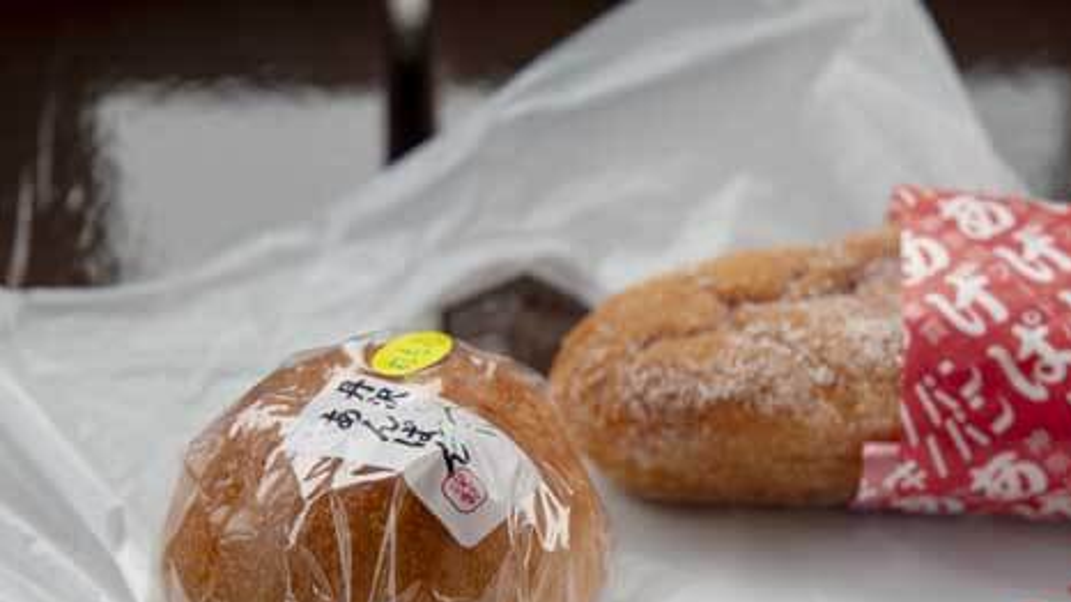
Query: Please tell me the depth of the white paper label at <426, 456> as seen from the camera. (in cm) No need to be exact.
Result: 60
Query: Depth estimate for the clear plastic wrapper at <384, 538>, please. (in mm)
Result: 593
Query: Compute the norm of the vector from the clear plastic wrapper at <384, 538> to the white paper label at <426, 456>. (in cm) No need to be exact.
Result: 2
